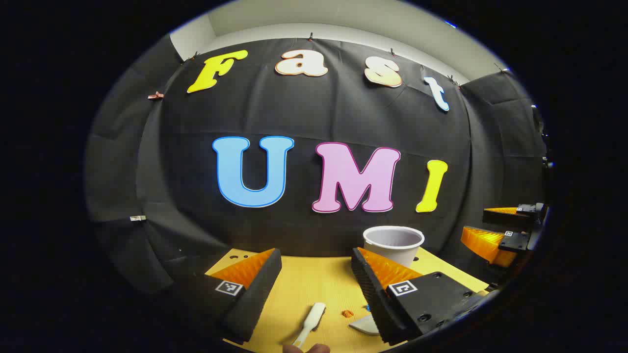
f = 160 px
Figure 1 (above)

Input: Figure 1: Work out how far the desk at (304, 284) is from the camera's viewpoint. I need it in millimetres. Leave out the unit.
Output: 480
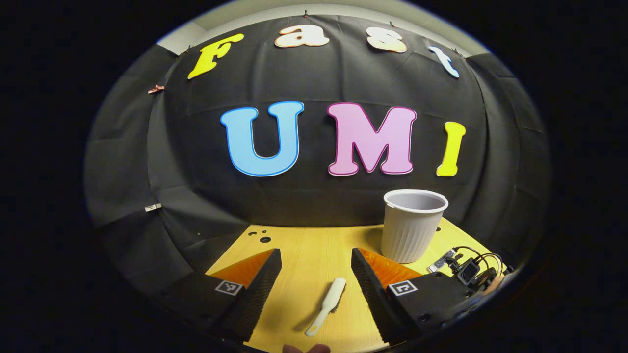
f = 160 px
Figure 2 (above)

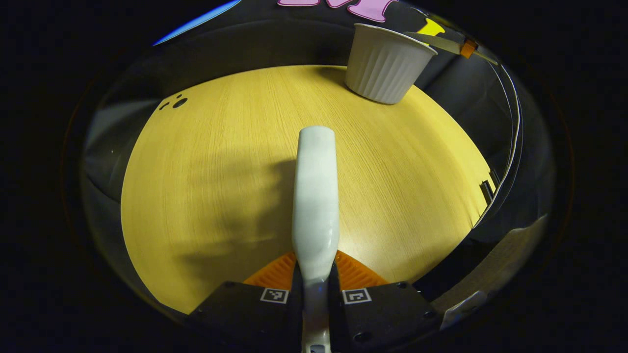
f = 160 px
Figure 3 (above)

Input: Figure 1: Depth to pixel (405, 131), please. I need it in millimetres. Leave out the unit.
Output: 588
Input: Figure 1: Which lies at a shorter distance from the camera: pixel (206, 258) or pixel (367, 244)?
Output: pixel (367, 244)
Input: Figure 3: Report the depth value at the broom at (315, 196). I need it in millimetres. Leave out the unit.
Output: 112
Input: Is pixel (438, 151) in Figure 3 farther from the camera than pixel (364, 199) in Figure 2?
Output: nope
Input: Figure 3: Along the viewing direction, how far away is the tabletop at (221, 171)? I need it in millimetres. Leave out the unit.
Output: 206
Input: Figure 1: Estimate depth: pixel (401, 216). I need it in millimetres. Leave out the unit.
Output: 627
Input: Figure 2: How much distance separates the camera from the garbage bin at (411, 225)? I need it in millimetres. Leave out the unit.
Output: 371
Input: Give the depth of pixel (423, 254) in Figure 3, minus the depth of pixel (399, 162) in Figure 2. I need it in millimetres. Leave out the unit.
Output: -361
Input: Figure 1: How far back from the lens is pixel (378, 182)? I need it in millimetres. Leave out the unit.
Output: 596
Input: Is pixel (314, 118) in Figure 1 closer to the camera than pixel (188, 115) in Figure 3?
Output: nope
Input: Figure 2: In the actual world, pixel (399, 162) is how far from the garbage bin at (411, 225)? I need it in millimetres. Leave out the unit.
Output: 290
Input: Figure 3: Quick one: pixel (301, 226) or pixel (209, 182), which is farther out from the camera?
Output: pixel (209, 182)
